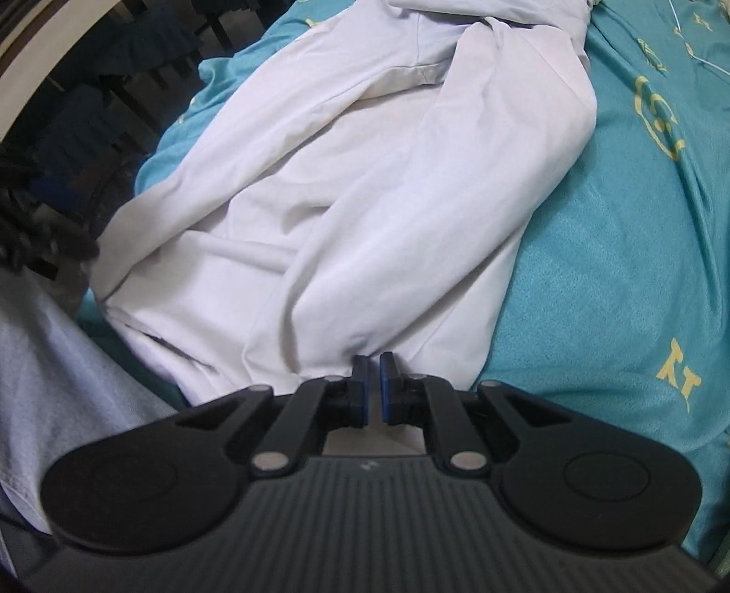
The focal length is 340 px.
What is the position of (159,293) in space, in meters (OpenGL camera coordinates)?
(-0.164, -0.007, -0.228)

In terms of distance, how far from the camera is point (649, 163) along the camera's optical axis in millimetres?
184

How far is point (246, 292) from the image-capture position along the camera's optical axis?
0.211m

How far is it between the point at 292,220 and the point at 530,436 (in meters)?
0.192

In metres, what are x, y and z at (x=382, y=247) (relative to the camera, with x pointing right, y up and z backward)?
(0.005, 0.017, -0.155)

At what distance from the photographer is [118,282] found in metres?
0.230

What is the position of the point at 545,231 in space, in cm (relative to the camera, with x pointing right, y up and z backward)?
(10.3, 3.2, -18.4)

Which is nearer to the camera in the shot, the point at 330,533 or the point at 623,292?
the point at 330,533

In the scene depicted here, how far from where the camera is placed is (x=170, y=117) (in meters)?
1.087

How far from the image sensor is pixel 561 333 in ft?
0.548

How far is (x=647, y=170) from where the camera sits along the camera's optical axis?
0.601 feet

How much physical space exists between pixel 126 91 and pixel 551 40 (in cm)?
124.7

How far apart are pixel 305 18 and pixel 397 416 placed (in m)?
0.474

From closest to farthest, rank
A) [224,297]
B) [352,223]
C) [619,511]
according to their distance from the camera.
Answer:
[619,511] < [352,223] < [224,297]

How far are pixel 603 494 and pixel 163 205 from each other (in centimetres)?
30.6

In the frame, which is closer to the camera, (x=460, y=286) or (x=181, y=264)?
(x=460, y=286)

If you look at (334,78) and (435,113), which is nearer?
(435,113)

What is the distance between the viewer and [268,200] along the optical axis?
220 mm

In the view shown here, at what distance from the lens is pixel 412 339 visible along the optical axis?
16.0 centimetres

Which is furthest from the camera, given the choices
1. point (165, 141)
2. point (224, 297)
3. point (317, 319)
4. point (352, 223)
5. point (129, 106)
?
point (129, 106)

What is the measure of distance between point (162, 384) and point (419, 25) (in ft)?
1.197

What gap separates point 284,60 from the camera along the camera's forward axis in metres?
0.279

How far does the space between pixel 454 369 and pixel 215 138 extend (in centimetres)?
25.5
